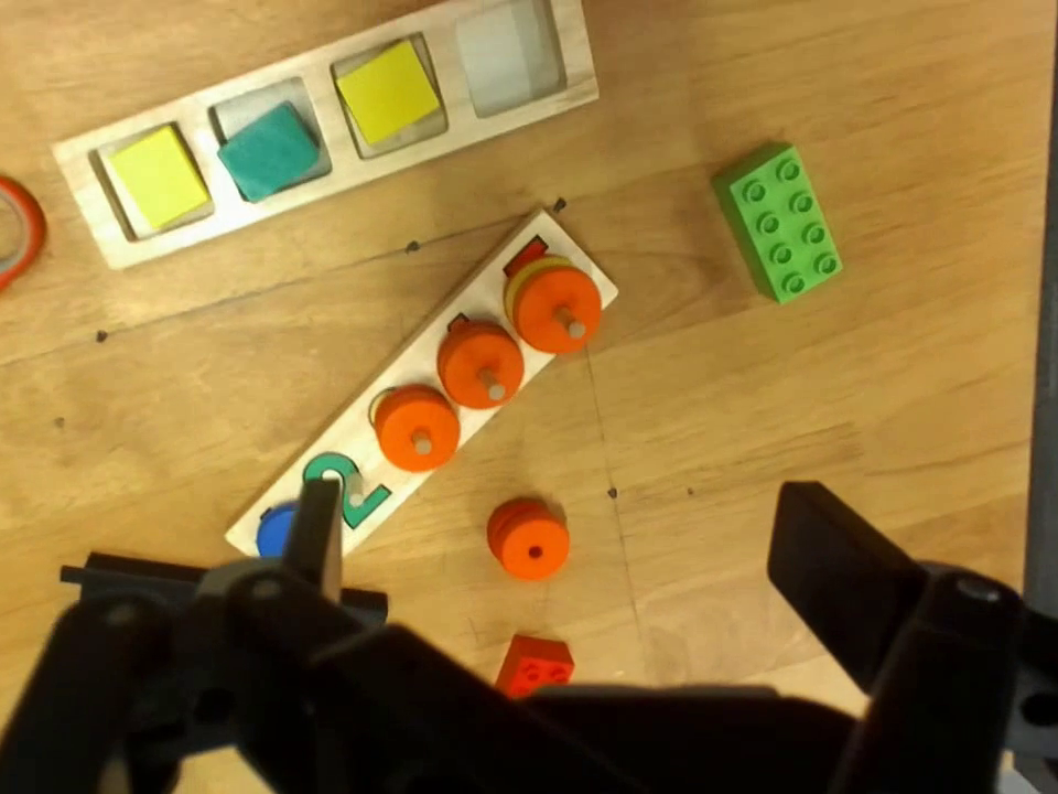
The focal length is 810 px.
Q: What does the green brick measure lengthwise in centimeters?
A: 6.7
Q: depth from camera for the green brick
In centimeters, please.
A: 35.1
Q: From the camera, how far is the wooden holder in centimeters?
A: 36.7
